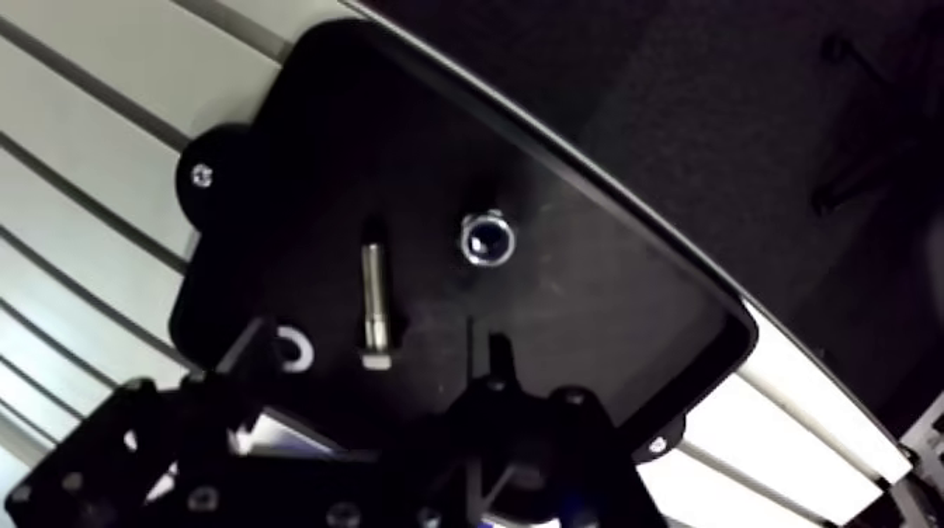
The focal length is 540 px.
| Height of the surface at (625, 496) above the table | 11.6 cm |
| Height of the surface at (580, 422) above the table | 9.1 cm |
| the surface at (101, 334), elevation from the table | 0.0 cm |
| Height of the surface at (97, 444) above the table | 11.2 cm |
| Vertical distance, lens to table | 17.6 cm |
